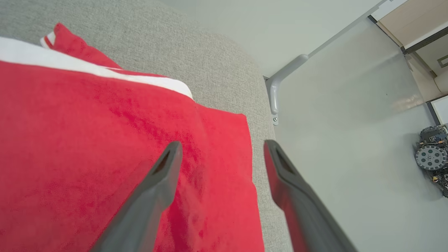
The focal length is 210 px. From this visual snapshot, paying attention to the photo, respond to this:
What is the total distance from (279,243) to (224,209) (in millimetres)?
94

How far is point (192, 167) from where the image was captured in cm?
16.2

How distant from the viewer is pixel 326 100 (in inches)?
55.86

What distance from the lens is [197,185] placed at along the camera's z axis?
16.1 cm

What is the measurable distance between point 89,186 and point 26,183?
32mm

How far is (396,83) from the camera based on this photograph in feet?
8.023

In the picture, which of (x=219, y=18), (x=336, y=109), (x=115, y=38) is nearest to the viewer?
(x=115, y=38)

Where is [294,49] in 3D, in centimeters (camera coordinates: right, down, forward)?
(23.7, -25.8, 71.7)

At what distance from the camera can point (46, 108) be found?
124 millimetres

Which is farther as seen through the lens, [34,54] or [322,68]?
[322,68]

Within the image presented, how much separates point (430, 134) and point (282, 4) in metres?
2.395

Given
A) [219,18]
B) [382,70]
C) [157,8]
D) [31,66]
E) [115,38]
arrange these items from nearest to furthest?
[31,66] < [115,38] < [157,8] < [219,18] < [382,70]

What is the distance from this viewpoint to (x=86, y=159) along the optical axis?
130 mm

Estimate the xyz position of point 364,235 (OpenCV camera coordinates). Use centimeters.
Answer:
(82.1, 64.2, 120.8)

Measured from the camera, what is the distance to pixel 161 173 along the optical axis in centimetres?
8.7

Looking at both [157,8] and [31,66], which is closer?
[31,66]

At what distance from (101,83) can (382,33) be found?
3.778m

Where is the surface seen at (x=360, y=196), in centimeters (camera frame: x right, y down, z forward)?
(85.7, 44.4, 131.3)

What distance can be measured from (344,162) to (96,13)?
1.489m

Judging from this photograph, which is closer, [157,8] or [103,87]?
[103,87]

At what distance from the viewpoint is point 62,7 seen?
0.176m

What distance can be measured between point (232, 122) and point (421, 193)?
242.1 cm

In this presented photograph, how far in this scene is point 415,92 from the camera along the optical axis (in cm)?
275.6
